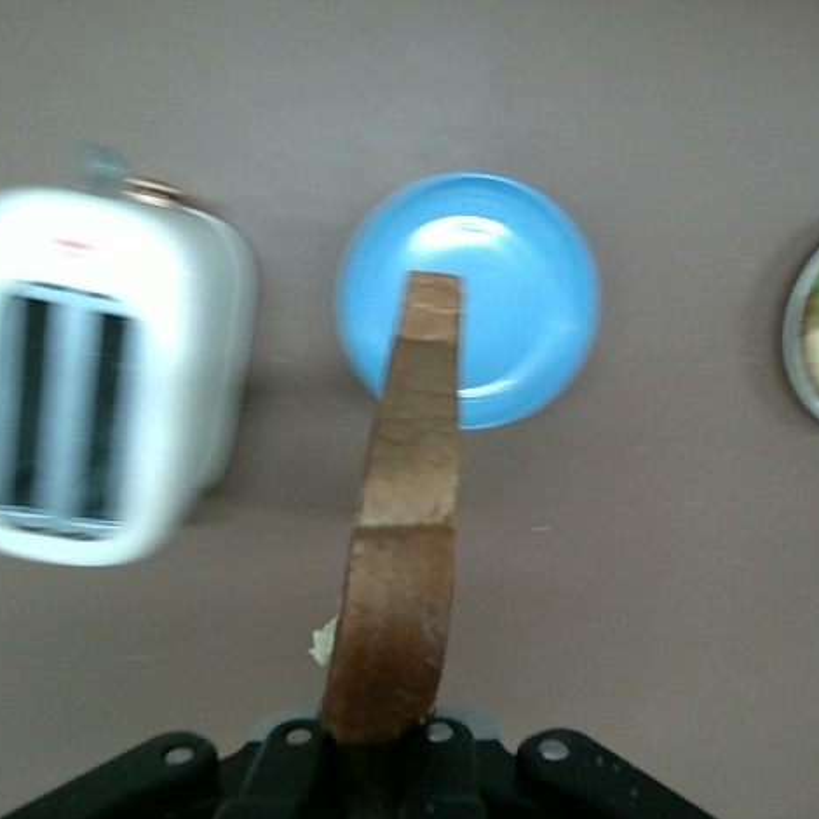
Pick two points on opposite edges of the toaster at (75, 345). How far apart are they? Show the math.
Real size ≈ 21.9 cm
Edges: (40, 559), (101, 195)
Apparent size = sqrt((101 - 40)^2 + (559 - 195)^2) = 369 px
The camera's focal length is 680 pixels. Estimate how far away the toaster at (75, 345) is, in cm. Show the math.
Distance from the camera = focal length * real size / apparent size = 680 * 21.9 / 369 = 40.4 cm
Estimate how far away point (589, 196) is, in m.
0.54
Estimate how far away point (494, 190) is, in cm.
51.3
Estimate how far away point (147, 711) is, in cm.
62.3
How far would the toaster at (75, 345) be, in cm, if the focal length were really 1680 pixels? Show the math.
Distance from the camera = focal length * real size / apparent size = 1680 * 21.9 / 369 = 99.7 cm
